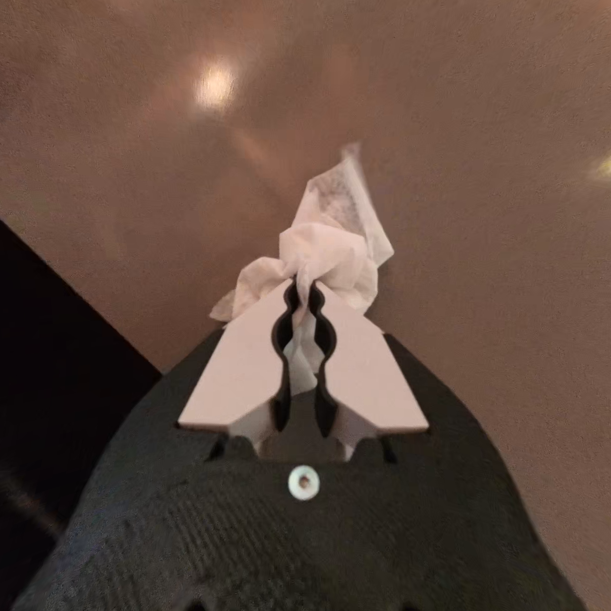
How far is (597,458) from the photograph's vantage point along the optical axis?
0.567ft

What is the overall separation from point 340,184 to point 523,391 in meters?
0.175

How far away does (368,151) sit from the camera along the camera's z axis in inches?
6.11

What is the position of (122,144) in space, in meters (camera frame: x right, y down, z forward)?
(-0.103, -0.090, 0.144)

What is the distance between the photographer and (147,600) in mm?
37

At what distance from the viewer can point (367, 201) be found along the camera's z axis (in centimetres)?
14.2

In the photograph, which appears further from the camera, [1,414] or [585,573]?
[585,573]

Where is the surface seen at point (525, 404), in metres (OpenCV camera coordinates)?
(0.144, 0.065, 0.168)

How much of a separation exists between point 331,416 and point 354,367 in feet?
0.054

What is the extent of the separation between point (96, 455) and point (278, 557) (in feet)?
0.538

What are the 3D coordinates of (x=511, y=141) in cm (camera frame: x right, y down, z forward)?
(13.0, -10.3, 16.2)

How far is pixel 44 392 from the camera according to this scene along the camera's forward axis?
14.4 cm

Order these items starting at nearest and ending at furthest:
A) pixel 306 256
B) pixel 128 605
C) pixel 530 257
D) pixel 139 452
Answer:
pixel 128 605, pixel 139 452, pixel 306 256, pixel 530 257

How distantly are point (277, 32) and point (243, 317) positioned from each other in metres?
0.170

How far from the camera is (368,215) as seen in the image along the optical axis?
141mm

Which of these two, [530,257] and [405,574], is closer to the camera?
[405,574]

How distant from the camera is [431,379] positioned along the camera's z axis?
0.076 meters

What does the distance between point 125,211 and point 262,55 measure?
119mm

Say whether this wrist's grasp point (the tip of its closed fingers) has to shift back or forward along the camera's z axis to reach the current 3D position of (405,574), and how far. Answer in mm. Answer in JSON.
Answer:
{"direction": "back", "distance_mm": 113}

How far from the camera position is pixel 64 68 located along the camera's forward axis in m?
0.140

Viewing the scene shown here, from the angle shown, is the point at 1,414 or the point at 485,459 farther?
the point at 1,414

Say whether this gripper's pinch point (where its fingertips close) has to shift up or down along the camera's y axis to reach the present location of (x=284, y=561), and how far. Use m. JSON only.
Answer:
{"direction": "down", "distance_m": 0.055}

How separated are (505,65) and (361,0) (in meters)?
0.097

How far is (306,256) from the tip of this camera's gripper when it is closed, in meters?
0.025

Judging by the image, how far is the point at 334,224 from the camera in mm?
141

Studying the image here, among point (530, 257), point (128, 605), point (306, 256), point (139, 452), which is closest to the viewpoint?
point (128, 605)

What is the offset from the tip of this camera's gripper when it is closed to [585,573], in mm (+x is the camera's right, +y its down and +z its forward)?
(191, 197, 22)
